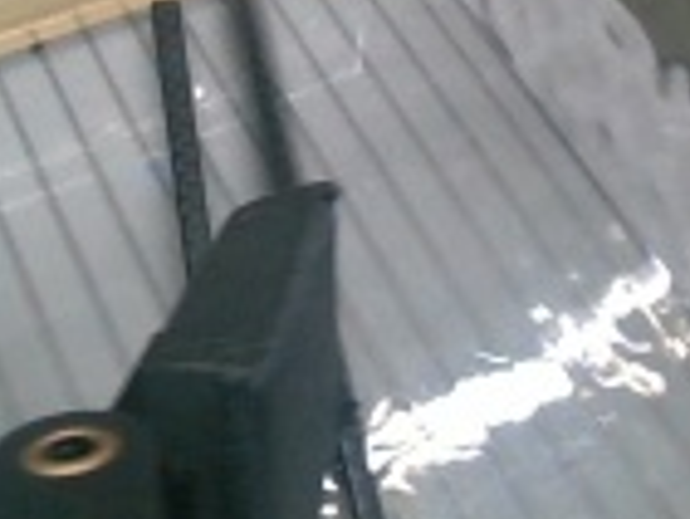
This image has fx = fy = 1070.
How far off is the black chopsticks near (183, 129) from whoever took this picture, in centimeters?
21.9 cm
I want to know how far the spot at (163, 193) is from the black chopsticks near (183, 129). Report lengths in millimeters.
15 mm
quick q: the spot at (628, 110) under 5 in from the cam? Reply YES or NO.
NO
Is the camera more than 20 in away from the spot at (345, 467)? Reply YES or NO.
NO
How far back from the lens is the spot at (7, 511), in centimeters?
6.7 cm
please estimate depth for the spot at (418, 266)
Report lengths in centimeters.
20.6 cm
